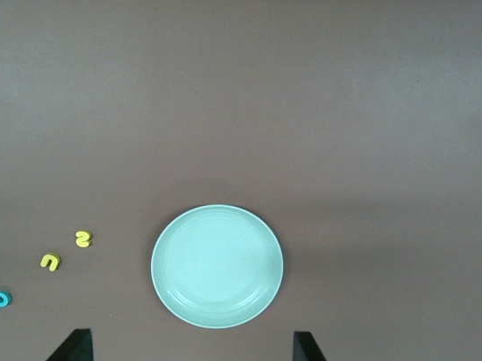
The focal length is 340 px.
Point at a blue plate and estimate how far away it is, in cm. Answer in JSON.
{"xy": [217, 261], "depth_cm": 53.2}
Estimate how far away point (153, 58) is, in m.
0.469
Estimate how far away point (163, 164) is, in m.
0.501
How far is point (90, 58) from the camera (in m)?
0.467
